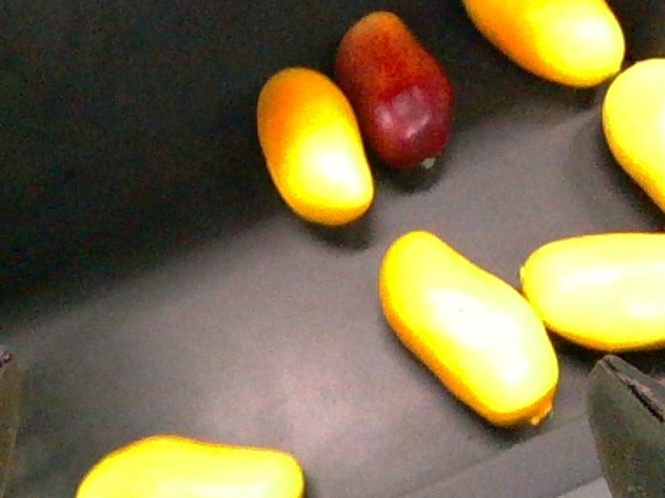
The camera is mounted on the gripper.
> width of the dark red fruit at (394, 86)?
6.1 centimeters or so.
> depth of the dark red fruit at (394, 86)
Looks like 43.1 centimeters.
